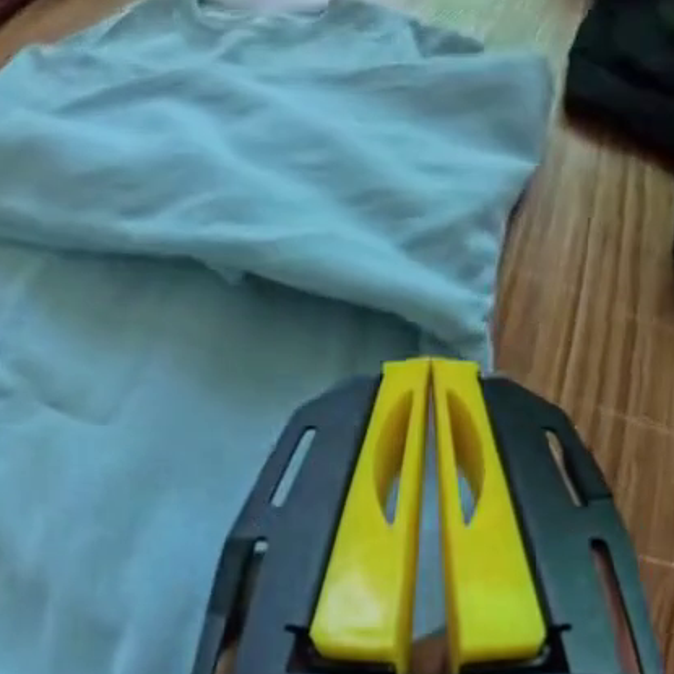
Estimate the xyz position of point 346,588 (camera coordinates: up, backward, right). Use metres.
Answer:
(-0.039, -0.064, 0.000)

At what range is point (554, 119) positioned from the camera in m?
0.29

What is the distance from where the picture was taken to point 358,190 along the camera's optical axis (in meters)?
0.24

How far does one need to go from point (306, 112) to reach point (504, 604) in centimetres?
28.9

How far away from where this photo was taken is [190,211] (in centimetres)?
22.3

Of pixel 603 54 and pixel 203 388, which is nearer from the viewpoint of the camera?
pixel 203 388

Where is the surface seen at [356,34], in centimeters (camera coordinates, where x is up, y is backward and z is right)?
(25.0, -33.6, 0.5)

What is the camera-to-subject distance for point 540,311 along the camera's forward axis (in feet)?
0.72

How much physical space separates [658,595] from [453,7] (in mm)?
496

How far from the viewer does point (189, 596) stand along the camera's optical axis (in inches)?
6.59

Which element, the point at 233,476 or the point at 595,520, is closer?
the point at 595,520

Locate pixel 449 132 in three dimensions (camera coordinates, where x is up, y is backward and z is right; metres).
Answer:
(0.131, -0.268, 0.066)

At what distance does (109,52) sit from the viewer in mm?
377

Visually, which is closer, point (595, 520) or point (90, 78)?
point (595, 520)

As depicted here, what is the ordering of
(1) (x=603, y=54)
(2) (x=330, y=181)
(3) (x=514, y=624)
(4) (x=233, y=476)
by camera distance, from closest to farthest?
1. (3) (x=514, y=624)
2. (4) (x=233, y=476)
3. (2) (x=330, y=181)
4. (1) (x=603, y=54)

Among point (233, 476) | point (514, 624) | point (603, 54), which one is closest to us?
point (514, 624)

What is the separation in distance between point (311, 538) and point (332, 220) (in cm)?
17.4

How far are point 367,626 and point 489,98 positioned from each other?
31.5 cm

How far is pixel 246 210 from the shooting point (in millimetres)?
219

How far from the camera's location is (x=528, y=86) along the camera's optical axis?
0.894ft

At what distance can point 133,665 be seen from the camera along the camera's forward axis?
6.22 inches

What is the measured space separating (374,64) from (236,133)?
125 mm

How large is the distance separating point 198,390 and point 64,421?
0.261ft
